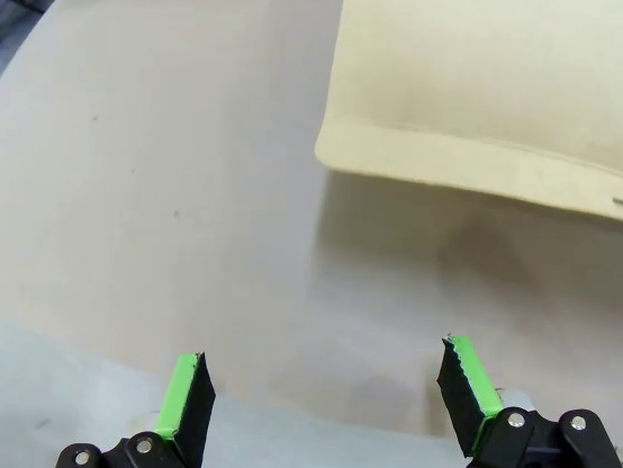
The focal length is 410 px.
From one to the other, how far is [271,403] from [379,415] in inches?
1.84

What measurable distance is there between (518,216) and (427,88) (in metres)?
0.09

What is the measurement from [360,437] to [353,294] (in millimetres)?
63

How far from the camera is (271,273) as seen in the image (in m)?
0.18

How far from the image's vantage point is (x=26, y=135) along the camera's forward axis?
232 mm

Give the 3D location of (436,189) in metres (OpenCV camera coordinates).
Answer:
(0.062, -0.022, 0.194)

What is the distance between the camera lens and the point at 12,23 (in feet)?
4.95

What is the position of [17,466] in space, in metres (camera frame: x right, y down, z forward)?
(-0.994, 0.773, 0.950)

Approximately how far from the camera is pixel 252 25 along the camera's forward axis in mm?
242

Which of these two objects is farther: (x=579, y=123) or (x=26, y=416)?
(x=26, y=416)

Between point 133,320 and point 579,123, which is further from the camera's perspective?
point 133,320

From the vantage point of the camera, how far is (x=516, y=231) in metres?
0.18

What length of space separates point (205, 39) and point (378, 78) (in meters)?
0.16

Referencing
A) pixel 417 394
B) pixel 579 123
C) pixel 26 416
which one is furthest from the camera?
pixel 26 416

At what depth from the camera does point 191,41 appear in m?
0.24

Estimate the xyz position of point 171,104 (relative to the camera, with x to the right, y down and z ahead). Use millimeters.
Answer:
(-82, -78, 224)

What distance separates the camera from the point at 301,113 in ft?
0.70

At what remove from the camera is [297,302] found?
17.9 centimetres

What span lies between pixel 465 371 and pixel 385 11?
0.13m

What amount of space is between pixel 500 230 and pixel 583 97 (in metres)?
0.08

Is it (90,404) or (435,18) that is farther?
(90,404)

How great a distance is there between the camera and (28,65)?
260 millimetres

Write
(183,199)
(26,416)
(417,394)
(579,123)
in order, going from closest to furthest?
1. (579,123)
2. (417,394)
3. (183,199)
4. (26,416)
